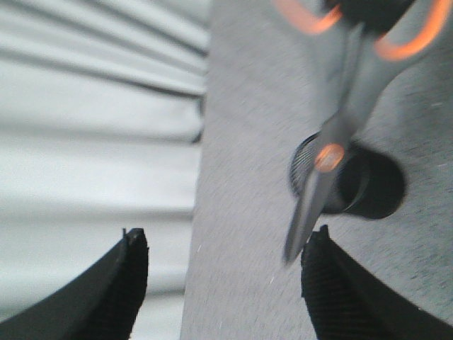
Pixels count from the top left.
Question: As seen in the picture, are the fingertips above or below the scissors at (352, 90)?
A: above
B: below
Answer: B

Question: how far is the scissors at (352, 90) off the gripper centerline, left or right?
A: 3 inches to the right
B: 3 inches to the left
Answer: A

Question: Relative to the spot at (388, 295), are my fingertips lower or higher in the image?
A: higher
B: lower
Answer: A

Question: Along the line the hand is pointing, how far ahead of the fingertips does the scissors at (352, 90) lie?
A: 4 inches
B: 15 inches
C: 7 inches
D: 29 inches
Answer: A

